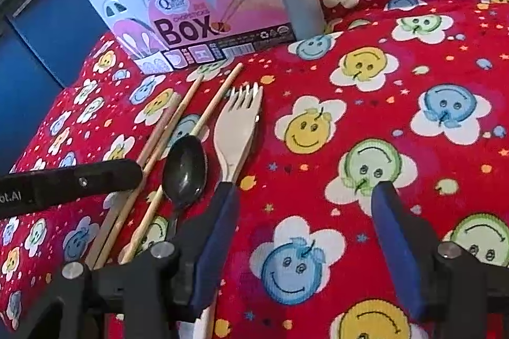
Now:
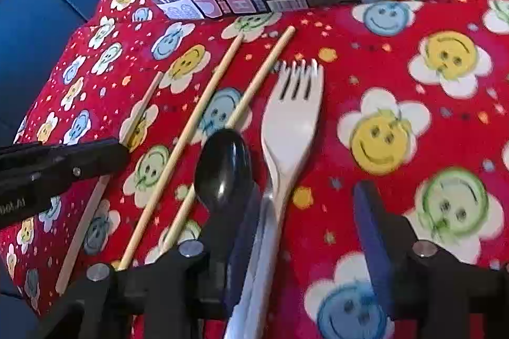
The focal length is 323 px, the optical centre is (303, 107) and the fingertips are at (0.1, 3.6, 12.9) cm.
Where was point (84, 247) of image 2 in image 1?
[65, 257]
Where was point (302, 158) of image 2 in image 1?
[245, 152]
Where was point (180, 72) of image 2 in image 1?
[153, 110]
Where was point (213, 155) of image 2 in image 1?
[175, 153]
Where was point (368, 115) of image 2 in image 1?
[298, 115]
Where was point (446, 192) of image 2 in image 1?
[363, 158]
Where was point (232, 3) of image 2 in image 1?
[195, 54]
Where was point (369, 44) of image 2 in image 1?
[299, 68]
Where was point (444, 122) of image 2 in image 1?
[357, 109]
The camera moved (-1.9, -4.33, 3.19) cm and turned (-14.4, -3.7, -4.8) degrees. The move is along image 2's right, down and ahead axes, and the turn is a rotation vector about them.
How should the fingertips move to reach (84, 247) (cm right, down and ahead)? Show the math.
In image 1: (65, 257)
Lens distortion: large, but it mostly cancels out here
Without the rotation = (65, 257) rotated by (14.4, 3.7, 4.8) degrees = (104, 146)
Shift in y = 146 − 247 = -101 px
Pixels from centre = 146 − 107 = 39 px
Depth = (focal length × move down − pixels from centre × move ahead) ÷ shift = (323 × (-4.33) − 39 × 3.19) ÷ (-101) = (-1398.59 − 124.41) ÷ (-101) = -1523 ÷ (-101) = 15.1 cm
Right of the camera ≈ -13.5 cm
Down from the camera ≈ 8.7 cm
Offset = (right, down, depth) − fingertips = (-13.5, 8.7, 15.1) − (0.1, 3.6, 12.9) = (-13.6, 5.1, 2.2) cm
Between the fingers? no
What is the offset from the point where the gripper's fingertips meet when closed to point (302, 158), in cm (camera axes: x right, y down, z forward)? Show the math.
In image 1: (245, 152)
Lens distortion: small
Without the rotation = (245, 152) rotated by (14.4, 3.7, 4.8) degrees = (266, 66)
Shift in y = 66 − 158 = -92 px
Pixels from centre = 66 − 107 = -41 px
Depth = (focal length × move down − pixels from centre × move ahead) ÷ shift = (323 × (-4.33) − (-41) × 3.19) ÷ (-92) = (-1398.59 − (-130.79)) ÷ (-92) = -1267.8 ÷ (-92) = 13.8 cm
Right of the camera = (x − centre x) × depth ÷ focal length = (302 − 303) × 13.8 ÷ 323 = 0.0 cm
Down from the camera = (y − centre y) × depth ÷ focal length = (158 − 107) × 13.8 ÷ 323 = 2.2 cm
Offset = (right, down, depth) − fingertips = (0.0, 2.2, 13.8) − (0.1, 3.6, 12.9) = (-0.1, -1.4, 0.9) cm
Between the fingers? maybe
